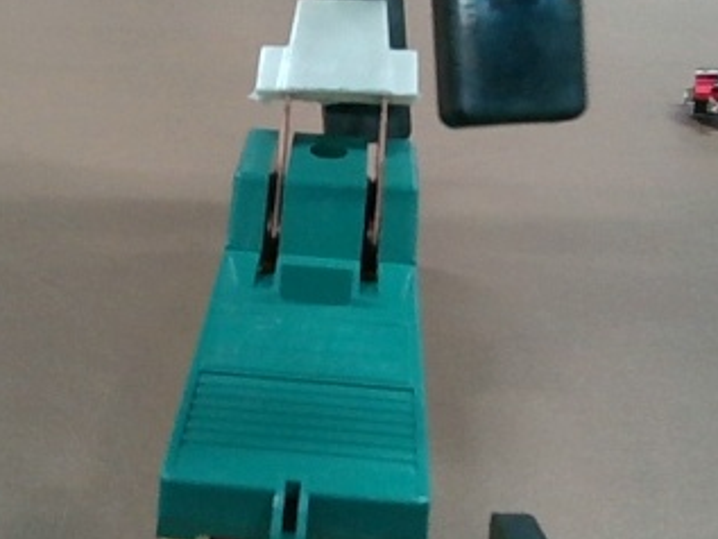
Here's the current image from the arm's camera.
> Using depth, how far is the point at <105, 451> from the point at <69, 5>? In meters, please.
about 0.349 m
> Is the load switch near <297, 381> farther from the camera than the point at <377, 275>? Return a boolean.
false
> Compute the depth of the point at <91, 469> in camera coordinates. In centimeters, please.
about 17.6 cm
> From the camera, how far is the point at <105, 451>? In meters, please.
about 0.181 m
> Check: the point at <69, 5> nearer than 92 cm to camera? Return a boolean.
true
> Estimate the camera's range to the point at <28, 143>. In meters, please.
about 0.306 m
